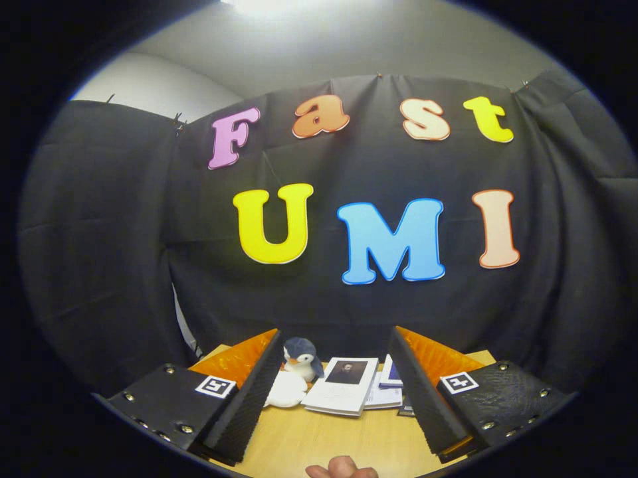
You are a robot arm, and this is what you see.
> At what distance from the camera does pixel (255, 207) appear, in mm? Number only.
759
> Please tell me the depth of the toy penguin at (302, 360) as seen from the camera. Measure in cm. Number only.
50.0
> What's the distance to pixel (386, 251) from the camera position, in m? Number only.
0.622
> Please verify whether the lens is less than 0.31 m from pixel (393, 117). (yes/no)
No
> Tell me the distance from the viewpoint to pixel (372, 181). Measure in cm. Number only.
64.0
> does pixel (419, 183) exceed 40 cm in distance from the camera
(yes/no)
Yes
